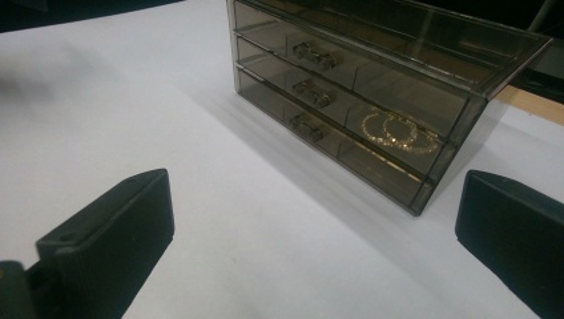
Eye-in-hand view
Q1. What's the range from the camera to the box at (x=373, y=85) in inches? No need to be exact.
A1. 8

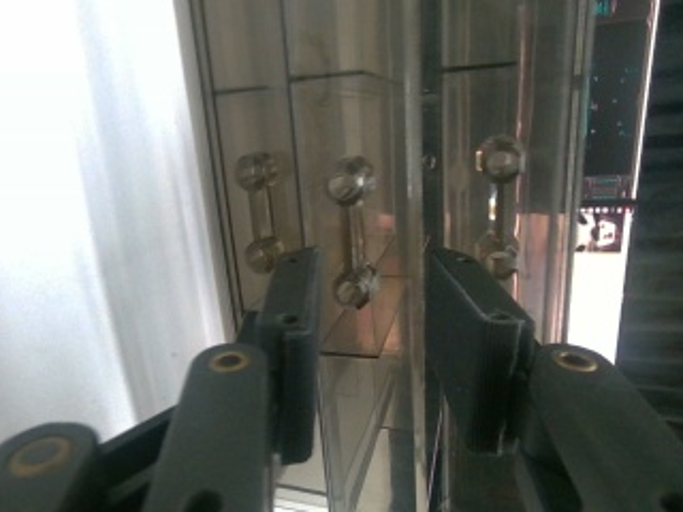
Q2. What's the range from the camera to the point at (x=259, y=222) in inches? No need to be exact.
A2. 5

